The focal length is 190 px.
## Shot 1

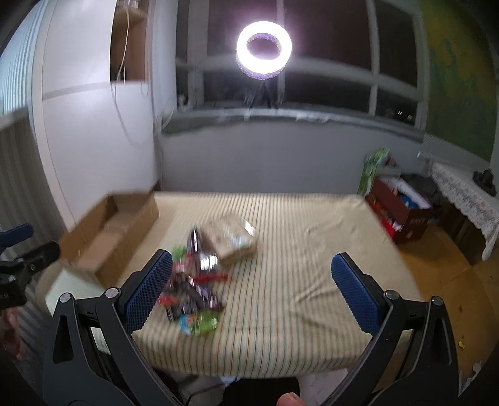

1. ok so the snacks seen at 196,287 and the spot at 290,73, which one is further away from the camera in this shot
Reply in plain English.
Of the snacks seen at 196,287 and the spot at 290,73, the more remote from the camera is the spot at 290,73.
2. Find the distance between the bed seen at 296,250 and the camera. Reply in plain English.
In camera coordinates, the bed seen at 296,250 has a depth of 35.2 cm.
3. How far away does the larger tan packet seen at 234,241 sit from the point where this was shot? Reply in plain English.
From where the picture was taken, the larger tan packet seen at 234,241 is about 33.4 cm away.
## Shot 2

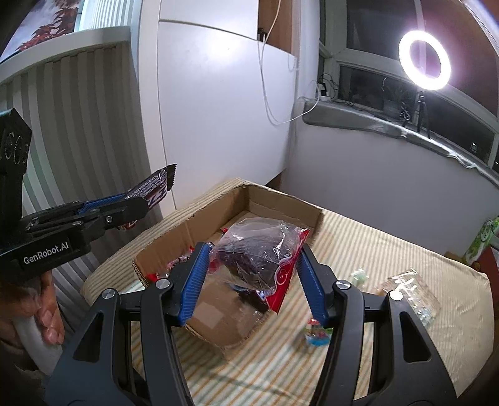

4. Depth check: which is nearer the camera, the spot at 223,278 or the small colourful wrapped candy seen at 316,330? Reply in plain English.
In this photo, of the spot at 223,278 and the small colourful wrapped candy seen at 316,330, the one closer to the camera is the spot at 223,278.
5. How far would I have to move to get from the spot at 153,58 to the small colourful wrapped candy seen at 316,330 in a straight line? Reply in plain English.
The 3D distance between the spot at 153,58 and the small colourful wrapped candy seen at 316,330 comes to 44.7 cm.
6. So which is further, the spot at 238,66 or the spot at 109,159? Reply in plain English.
Of the two, the spot at 238,66 and the spot at 109,159, the farther is the spot at 238,66.
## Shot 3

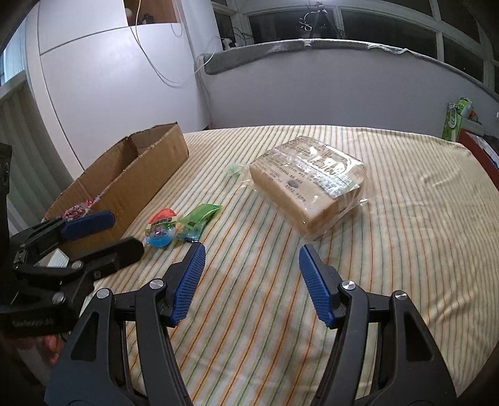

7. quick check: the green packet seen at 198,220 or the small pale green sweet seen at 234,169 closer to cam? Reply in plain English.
For the green packet seen at 198,220 versus the small pale green sweet seen at 234,169, closer to the camera is the green packet.
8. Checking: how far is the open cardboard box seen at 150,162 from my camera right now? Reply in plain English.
The open cardboard box seen at 150,162 sits 22.9 cm from the camera.
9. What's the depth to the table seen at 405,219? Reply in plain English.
The camera sees the table seen at 405,219 at a depth of 14.2 cm.
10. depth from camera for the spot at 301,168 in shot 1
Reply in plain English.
Looking through the camera, the spot at 301,168 in shot 1 is about 93.0 cm away.
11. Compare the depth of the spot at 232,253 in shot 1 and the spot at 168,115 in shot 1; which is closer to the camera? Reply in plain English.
Of the spot at 232,253 in shot 1 and the spot at 168,115 in shot 1, the lower depth value goes to the spot at 232,253 in shot 1.
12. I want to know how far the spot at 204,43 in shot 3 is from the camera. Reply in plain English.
The camera's distance to the spot at 204,43 in shot 3 comes out to 67.5 cm.
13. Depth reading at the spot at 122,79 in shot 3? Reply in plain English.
Along the camera's viewing axis, the spot at 122,79 in shot 3 is 38.0 cm out.
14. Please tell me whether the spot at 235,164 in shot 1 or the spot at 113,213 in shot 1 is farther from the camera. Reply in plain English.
Comparing how far the spot at 235,164 in shot 1 and the spot at 113,213 in shot 1 are from the camera, the farther is the spot at 235,164 in shot 1.
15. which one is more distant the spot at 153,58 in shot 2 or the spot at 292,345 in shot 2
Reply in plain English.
Between the spot at 292,345 in shot 2 and the spot at 153,58 in shot 2, the one that lies farther from the camera is the spot at 153,58 in shot 2.
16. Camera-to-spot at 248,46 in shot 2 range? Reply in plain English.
In camera coordinates, the spot at 248,46 in shot 2 has a depth of 38.7 cm.
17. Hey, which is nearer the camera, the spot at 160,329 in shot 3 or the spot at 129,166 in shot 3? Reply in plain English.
Between the spot at 160,329 in shot 3 and the spot at 129,166 in shot 3, the one closer to the camera is the spot at 160,329 in shot 3.
